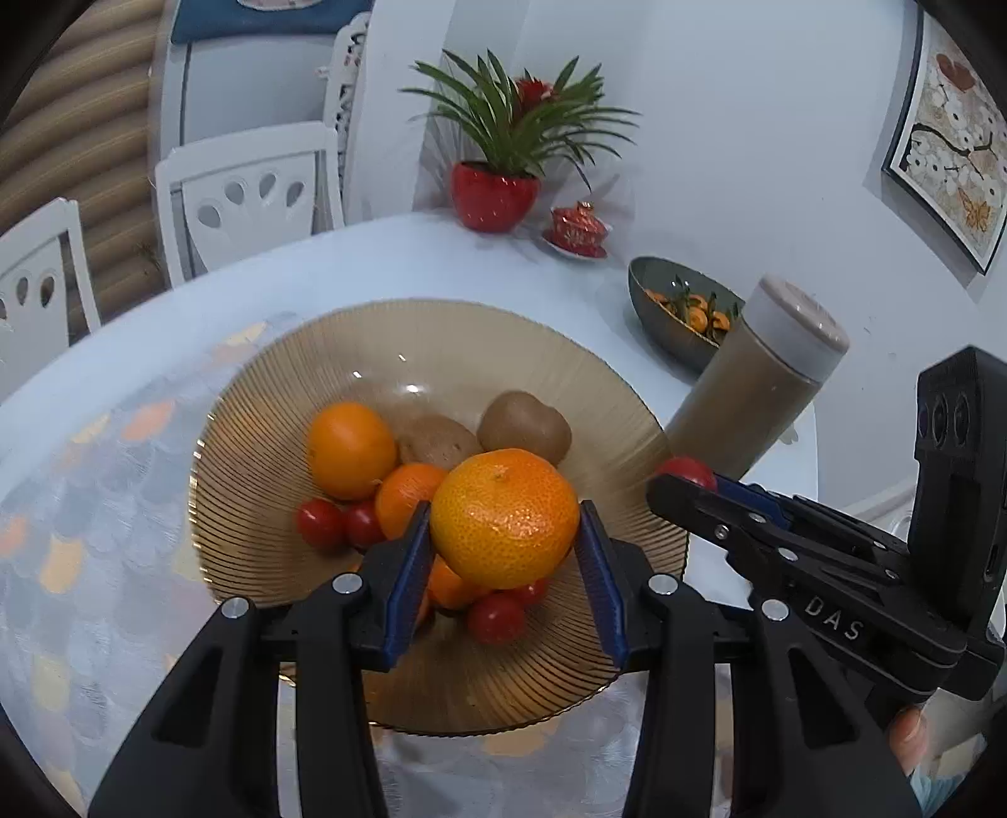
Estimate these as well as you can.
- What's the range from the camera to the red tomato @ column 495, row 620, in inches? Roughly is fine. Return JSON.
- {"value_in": 7}
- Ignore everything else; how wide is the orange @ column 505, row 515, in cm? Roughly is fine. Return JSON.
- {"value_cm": 4}
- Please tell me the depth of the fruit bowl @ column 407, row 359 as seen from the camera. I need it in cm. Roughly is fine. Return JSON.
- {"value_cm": 28}
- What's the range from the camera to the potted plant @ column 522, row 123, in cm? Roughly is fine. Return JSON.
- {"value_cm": 47}
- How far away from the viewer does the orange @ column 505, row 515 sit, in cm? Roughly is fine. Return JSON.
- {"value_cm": 10}
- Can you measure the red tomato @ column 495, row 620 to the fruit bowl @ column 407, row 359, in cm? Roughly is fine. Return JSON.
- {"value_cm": 19}
